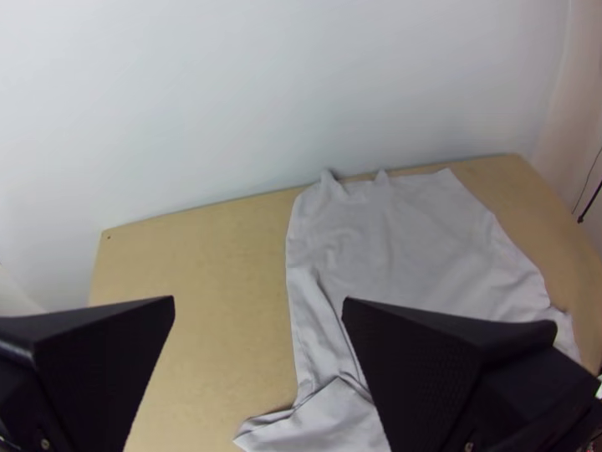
Looking through the camera, the shirt @ <410, 243> is about 0.501 meters away.
The spot at <421, 238> lies at roughly 0.511 meters from the camera.
The estimated depth of the spot at <148, 37> from the camera is 0.309 meters.
Of the spot at <364, 295> and the spot at <229, 227>, the one farther from the camera is the spot at <229, 227>.
Measured in 3D, the distance from the spot at <148, 37> to the spot at <429, 52> is 0.503 meters.
